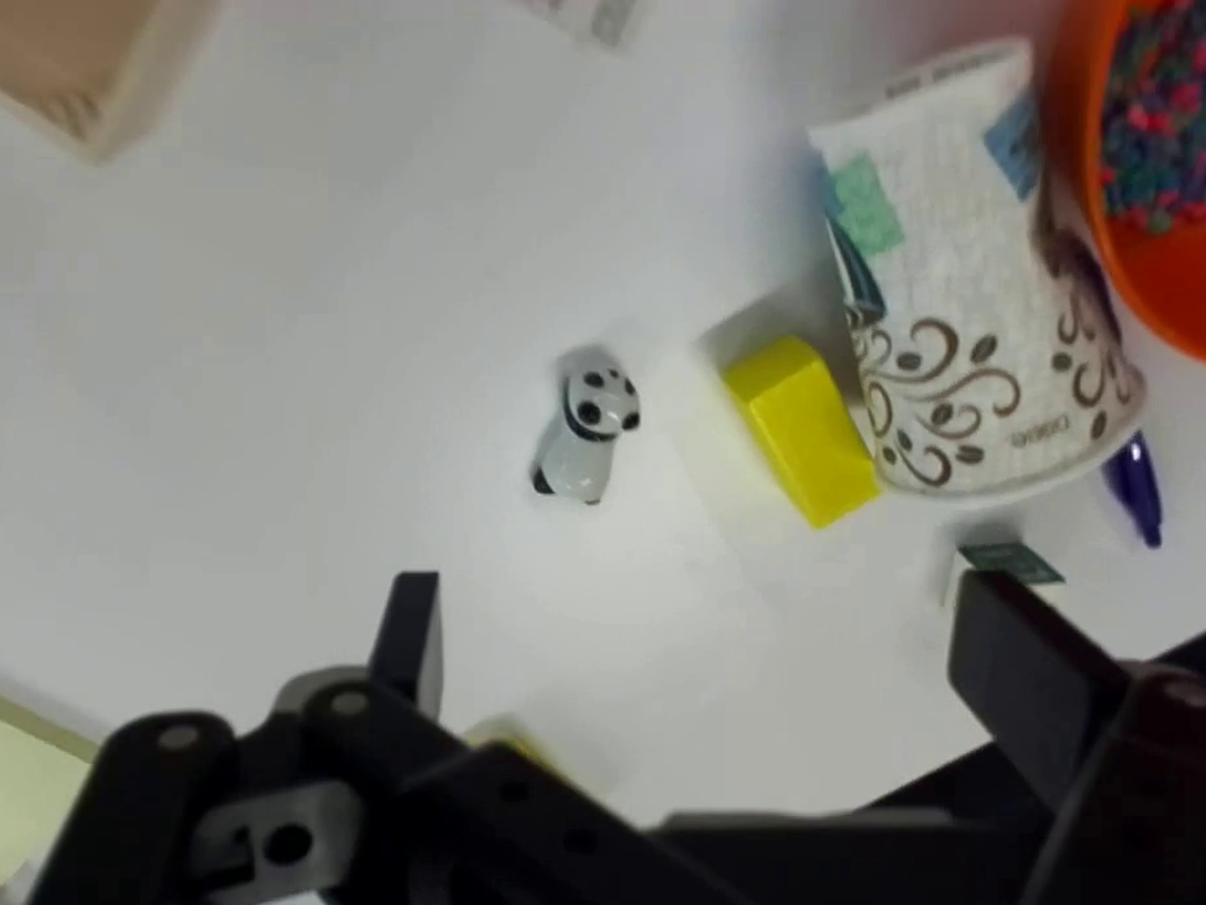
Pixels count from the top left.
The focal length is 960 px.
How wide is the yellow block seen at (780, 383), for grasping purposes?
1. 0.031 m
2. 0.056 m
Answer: 1
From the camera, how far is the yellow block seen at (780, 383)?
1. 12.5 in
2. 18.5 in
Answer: 1
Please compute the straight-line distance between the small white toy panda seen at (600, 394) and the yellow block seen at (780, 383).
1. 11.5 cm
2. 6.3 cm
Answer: 2
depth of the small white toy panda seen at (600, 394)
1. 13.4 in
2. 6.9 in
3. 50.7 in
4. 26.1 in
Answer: 1
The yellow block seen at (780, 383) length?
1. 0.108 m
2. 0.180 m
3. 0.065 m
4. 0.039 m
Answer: 3
